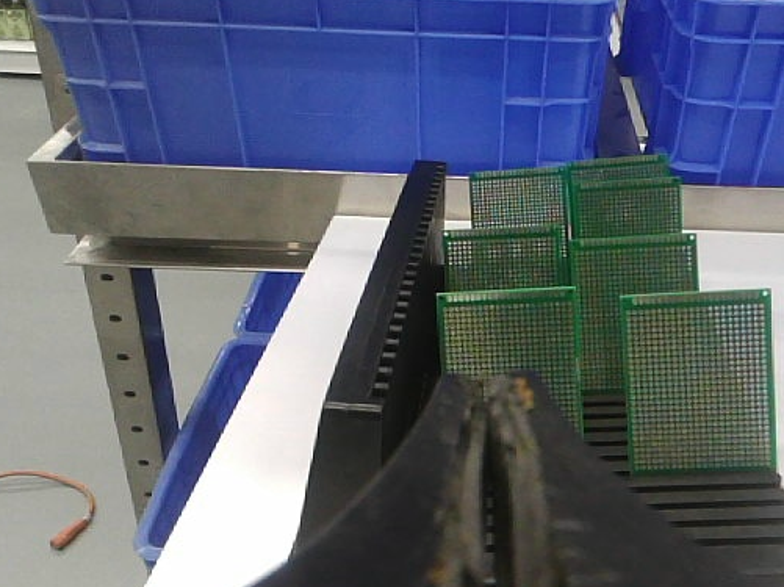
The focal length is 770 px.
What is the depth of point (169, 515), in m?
0.833
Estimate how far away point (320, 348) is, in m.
0.447
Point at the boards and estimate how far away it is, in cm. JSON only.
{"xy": [694, 379], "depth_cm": 31.9}
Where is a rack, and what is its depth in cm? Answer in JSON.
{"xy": [356, 448], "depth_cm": 25.8}
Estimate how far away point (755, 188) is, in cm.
60.3
